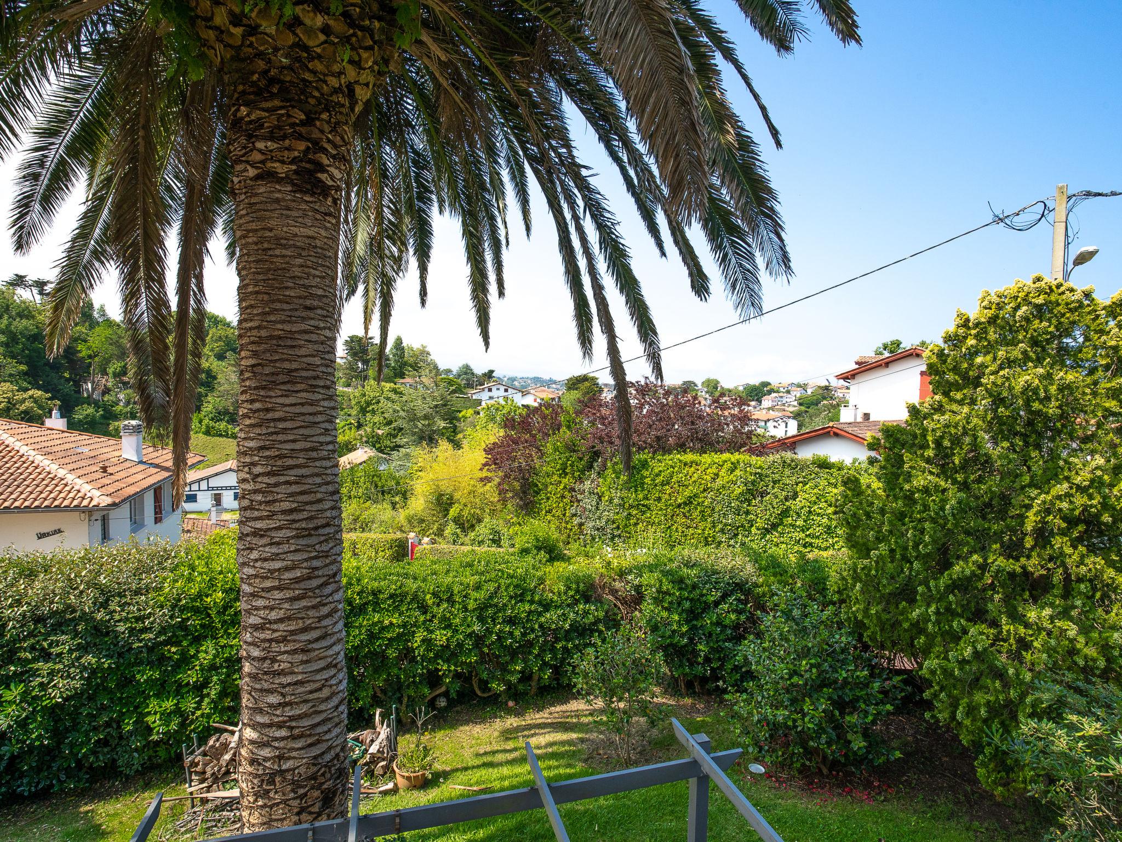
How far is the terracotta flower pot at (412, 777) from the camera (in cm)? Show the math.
Endpoints: (394, 773), (429, 773)
Actual size ≈ 32.6 cm
Apparent size = 429 − 394 = 35 px
Focal length ≈ 560 px
Distance = focal length × actual size ÷ apparent size = 560 × 32.6 ÷ 35 = 521.6 cm
